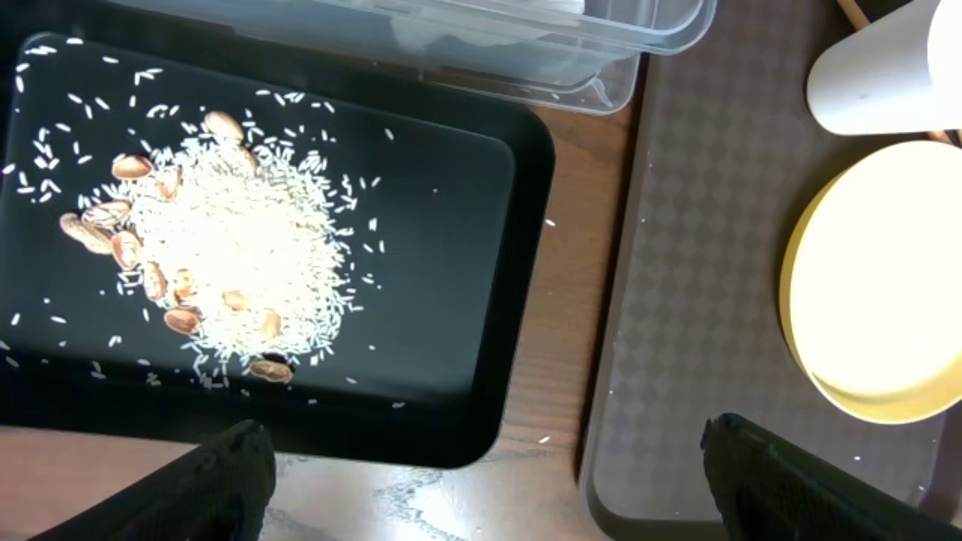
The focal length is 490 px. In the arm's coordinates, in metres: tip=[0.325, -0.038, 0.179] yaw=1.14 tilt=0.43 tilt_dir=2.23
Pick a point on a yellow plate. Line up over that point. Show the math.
Yellow plate: at (869, 290)
Spot straight below the gripper: (415, 306)
Offset right in the picture ≈ 0.305 m
Offset up in the picture ≈ 0.005 m
Picture right, in the arm's axes = (cos(yaw), sin(yaw)) = (cos(1.14), sin(1.14)) = (0.418, 0.909)
Picture up, in the arm's axes = (-sin(yaw), cos(yaw)) = (-0.909, 0.418)
Move = offset right * picture right + offset up * picture up = 0.305 * (0.418, 0.909) + 0.005 * (-0.909, 0.418) = (0.123, 0.279) m
New position = tip + move = (0.325, -0.038) + (0.123, 0.279) = (0.448, 0.241) m
Length of the move = sqrt(0.123^2 + 0.279^2) = 0.305 m
Lined up to begin with (within 0.02 m)? 0.305 >= 0.02, so no
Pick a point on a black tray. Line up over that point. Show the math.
Black tray: at (462, 166)
Spot straight below the gripper: (415, 306)
Offset right in the picture ≈ 0.025 m
Offset up in the picture ≈ 0.079 m
Picture right, in the arm's axes = (cos(yaw), sin(yaw)) = (cos(1.14), sin(1.14)) = (0.418, 0.909)
Picture up, in the arm's axes = (-sin(yaw), cos(yaw)) = (-0.909, 0.418)
Move = offset right * picture right + offset up * picture up = 0.025 * (0.418, 0.909) + 0.079 * (-0.909, 0.418) = (-0.061, 0.056) m
New position = tip + move = (0.325, -0.038) + (-0.061, 0.056) = (0.264, 0.018) m
Length of the move = sqrt((-0.061)^2 + 0.056^2) = 0.083 m
Lined up to begin with (within 0.02 m)? 0.083 >= 0.02, so no
